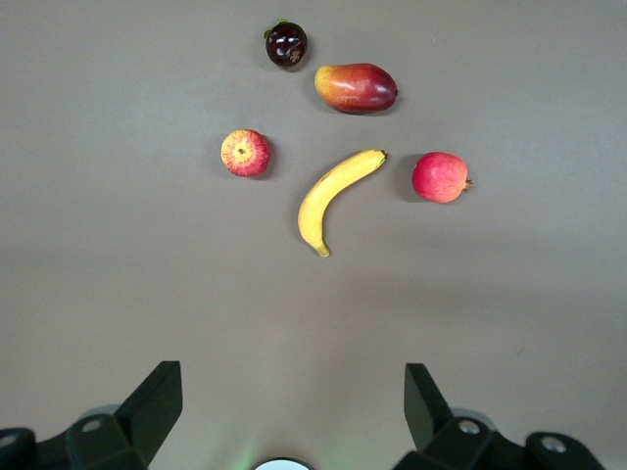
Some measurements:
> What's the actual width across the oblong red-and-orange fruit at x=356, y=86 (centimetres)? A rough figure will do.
7
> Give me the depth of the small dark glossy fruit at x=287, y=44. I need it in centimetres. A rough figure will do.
54
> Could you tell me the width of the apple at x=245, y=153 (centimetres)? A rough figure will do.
7
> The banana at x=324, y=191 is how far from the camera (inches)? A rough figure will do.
23
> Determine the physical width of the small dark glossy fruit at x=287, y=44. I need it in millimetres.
60
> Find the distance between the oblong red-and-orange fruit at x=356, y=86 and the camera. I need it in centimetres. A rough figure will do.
54
